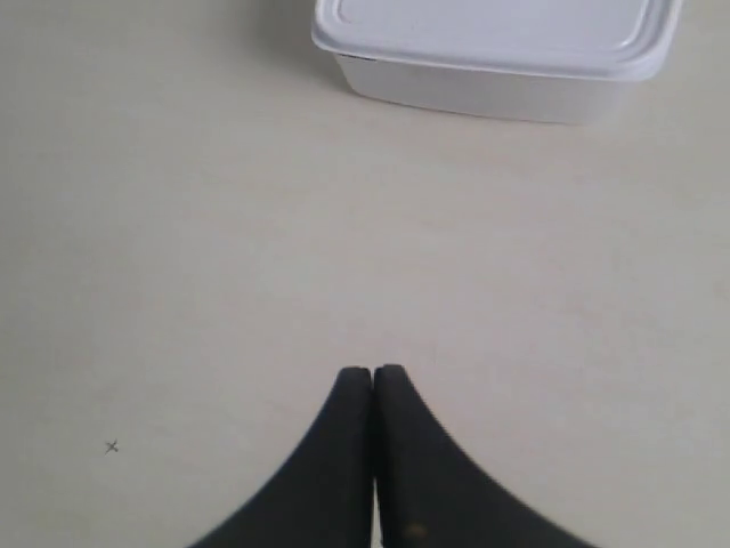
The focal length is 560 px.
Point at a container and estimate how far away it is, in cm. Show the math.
Pixel: (496, 53)
Edges: (337, 61), (664, 61)
Apparent size = 664 - 337 = 327 px
True size ≈ 18.0 cm
Depth = focal length · true size / apparent size = 560 · 18.0 / 327 = 30.8 cm
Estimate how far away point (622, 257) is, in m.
0.322
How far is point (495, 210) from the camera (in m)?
0.348
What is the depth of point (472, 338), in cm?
32.6
